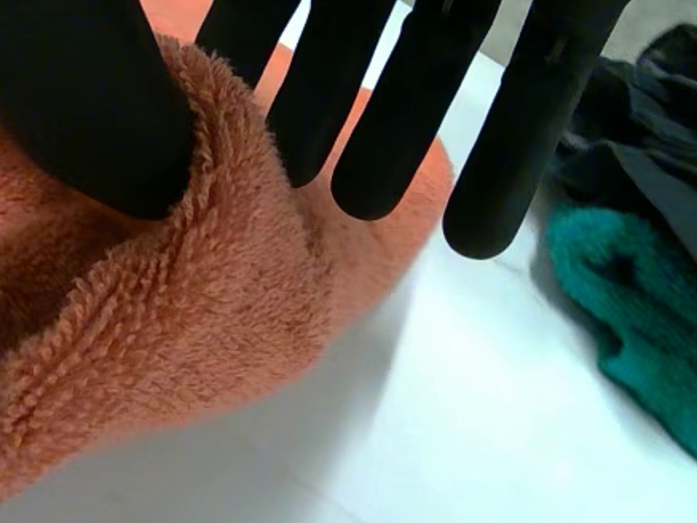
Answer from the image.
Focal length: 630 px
The distance from the camera to point (381, 7) is 0.145 m.
Along the camera's viewing axis, point (514, 214) is 0.136 m out.
Point (616, 50) has a depth from the camera of 0.572 m.
Along the camera's viewing axis, point (18, 373) is 0.081 m out.
Along the camera's viewing axis, point (220, 424) is 0.148 m out.
Measured from the camera, the closer of point (511, 90) and point (145, 279) is point (145, 279).
